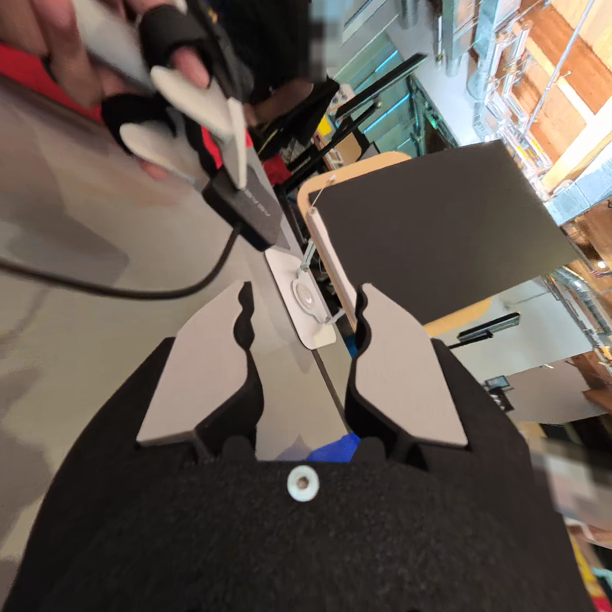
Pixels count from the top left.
<question>Is the distance from the camera to the black board at [447, 225] greater than the distance to point [17, 393]? True or false?</question>
<answer>True.</answer>
<question>What's the range from the camera to point [553, 294]? Use centimeters.</question>
<answer>487.3</answer>
<question>Work out whether point [513, 429] or point [344, 185] is the more distant one.</question>
<answer>point [344, 185]</answer>
<question>Report the point-to-point distance between point [10, 543] and point [559, 270]. Use centimeters.</question>
<answer>621.7</answer>
<question>Work out whether point [559, 270] or point [597, 125] is the more distant one.</question>
<answer>point [559, 270]</answer>
